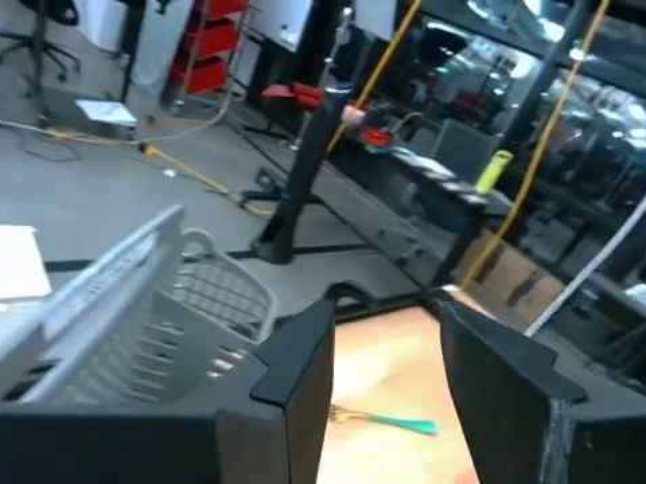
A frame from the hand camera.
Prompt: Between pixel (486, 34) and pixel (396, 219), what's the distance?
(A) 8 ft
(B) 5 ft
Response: (B)

